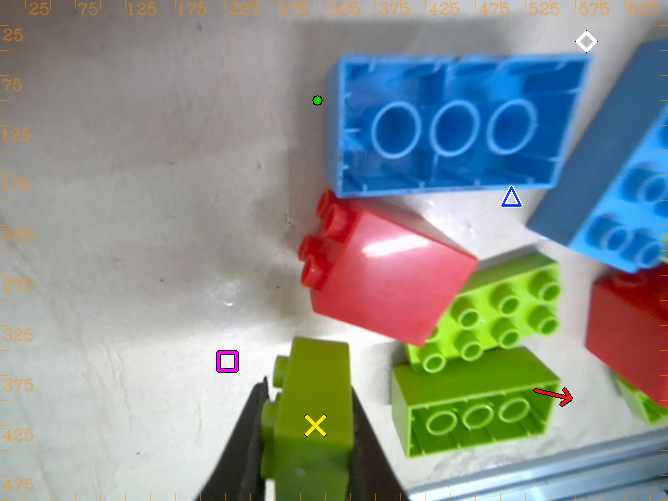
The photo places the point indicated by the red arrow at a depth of 17 cm.
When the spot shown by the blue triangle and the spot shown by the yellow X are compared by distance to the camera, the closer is the spot shown by the yellow X.
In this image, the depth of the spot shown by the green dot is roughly 9 cm.
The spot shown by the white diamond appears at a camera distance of 10 cm.
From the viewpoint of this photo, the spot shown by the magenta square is 12 cm away.
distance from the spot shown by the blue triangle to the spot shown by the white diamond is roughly 5 cm
